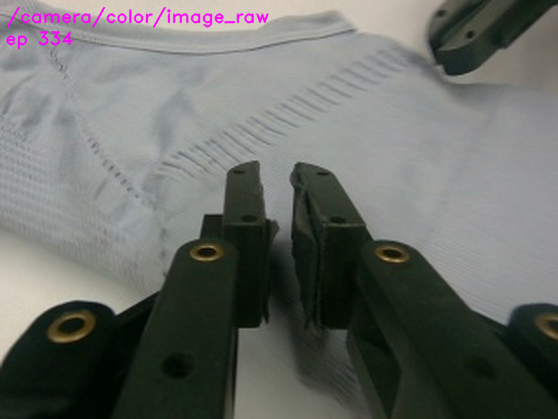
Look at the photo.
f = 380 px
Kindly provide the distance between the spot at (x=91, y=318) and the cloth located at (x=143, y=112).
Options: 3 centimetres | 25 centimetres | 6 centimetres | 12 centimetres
12 centimetres

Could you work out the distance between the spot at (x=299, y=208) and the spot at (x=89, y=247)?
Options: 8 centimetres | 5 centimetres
8 centimetres

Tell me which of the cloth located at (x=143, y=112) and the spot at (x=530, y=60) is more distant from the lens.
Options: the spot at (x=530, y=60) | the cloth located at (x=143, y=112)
the spot at (x=530, y=60)

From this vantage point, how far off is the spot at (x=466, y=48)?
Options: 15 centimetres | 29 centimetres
15 centimetres

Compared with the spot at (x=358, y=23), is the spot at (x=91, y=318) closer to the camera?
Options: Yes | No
Yes

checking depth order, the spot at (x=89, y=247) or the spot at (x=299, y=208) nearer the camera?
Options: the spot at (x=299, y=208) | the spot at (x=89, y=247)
the spot at (x=299, y=208)

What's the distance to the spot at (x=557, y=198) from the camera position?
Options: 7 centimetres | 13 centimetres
13 centimetres

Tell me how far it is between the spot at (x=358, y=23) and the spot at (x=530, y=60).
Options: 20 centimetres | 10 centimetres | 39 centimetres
10 centimetres

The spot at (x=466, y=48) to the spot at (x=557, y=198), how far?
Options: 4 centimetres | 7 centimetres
7 centimetres

